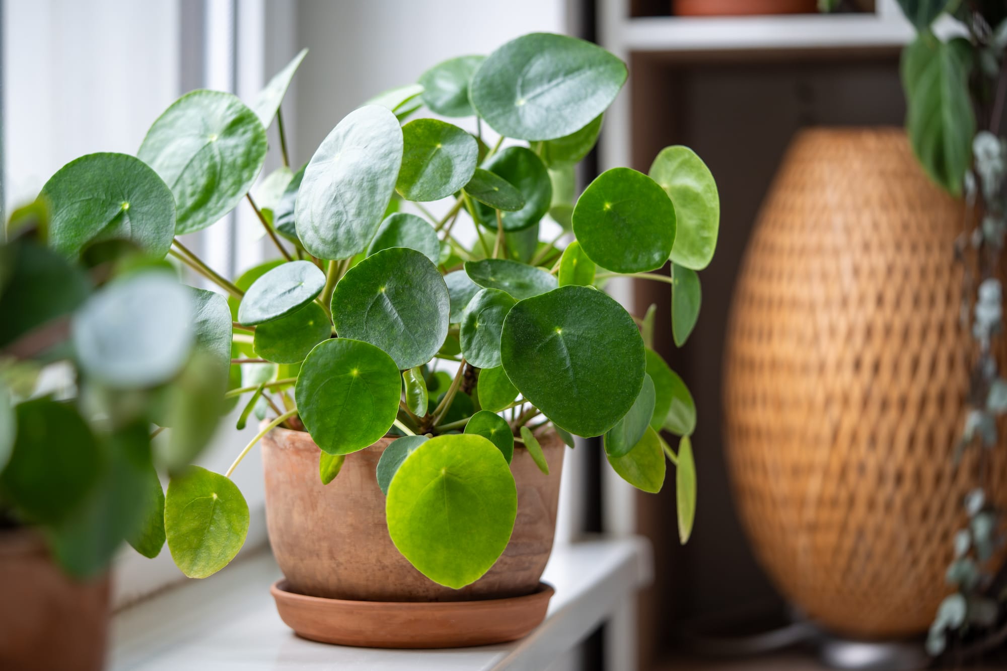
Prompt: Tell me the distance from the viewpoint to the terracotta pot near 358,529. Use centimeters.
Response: 68.0 cm

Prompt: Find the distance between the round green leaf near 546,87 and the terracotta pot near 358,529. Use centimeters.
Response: 23.7 cm

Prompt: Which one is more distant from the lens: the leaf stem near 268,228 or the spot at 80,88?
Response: The spot at 80,88

